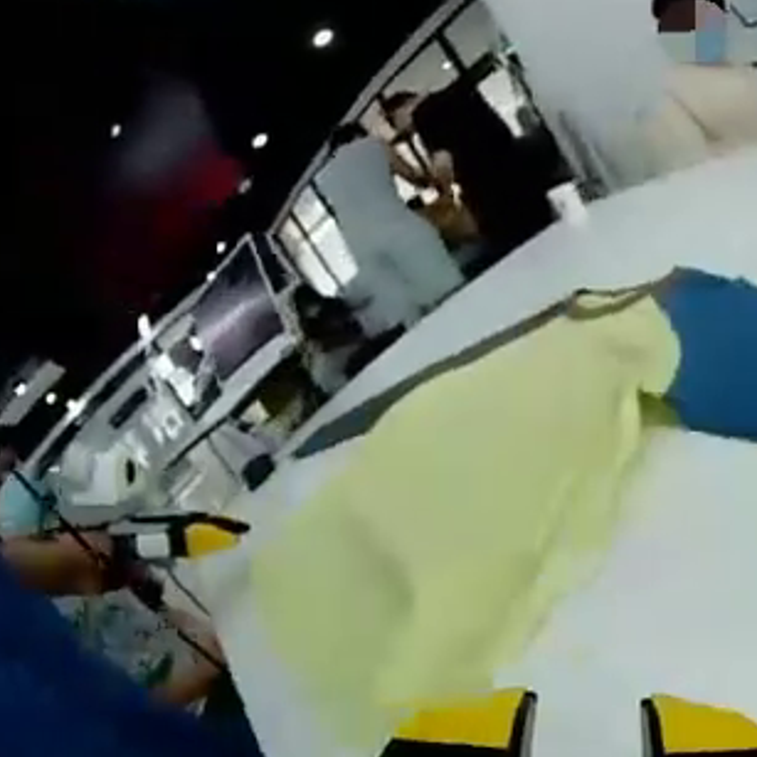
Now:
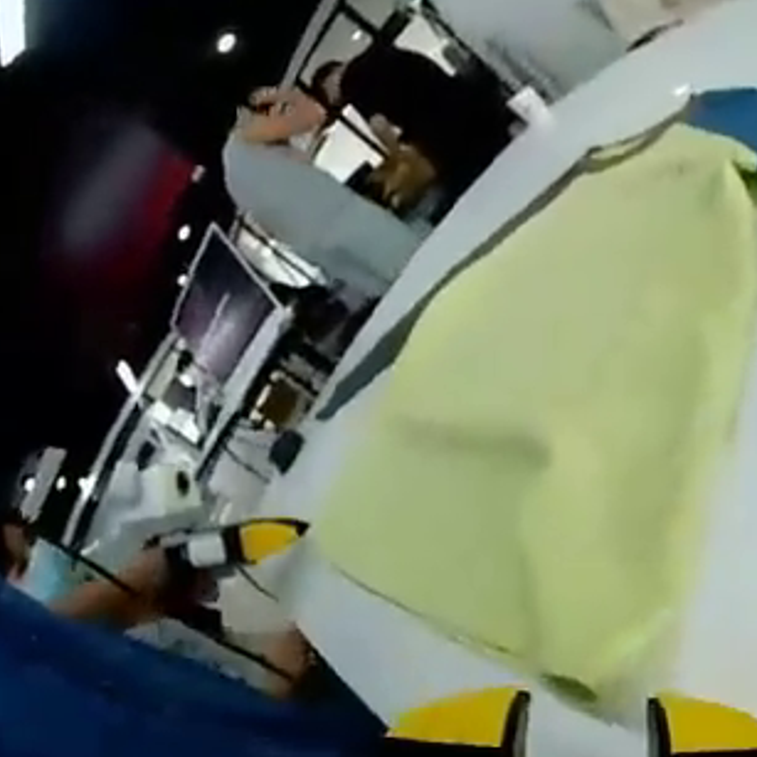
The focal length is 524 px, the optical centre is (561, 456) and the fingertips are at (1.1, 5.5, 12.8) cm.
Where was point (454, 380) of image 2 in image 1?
[389, 483]
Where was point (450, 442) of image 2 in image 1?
[365, 544]
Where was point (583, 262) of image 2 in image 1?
[512, 421]
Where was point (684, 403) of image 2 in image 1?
[502, 606]
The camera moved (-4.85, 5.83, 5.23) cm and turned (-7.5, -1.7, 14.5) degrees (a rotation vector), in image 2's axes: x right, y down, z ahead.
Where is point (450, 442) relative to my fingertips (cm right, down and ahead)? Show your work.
Match in image 1: (365, 544)
Lens distortion: too large to triangulate
Estimated depth: about 30.4 cm
Right of the camera: about -6.6 cm
Down from the camera: about -0.8 cm
From the fingertips = (right, down, depth) - fingertips = (-6.6, -0.8, 30.4) - (1.1, 5.5, 12.8) = (-7.7, -6.3, 17.6) cm
Would the fingertips close on that exact spot? no
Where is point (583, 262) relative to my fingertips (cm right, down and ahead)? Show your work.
Match in image 1: (512, 421)
Lens distortion: too large to triangulate
Estimated depth: about 31.5 cm
Right of the camera: about 1.3 cm
Down from the camera: about -12.3 cm
From the fingertips = (right, down, depth) - fingertips = (1.3, -12.3, 31.5) - (1.1, 5.5, 12.8) = (0.2, -17.8, 18.7) cm
Would the fingertips close on that exact spot? no
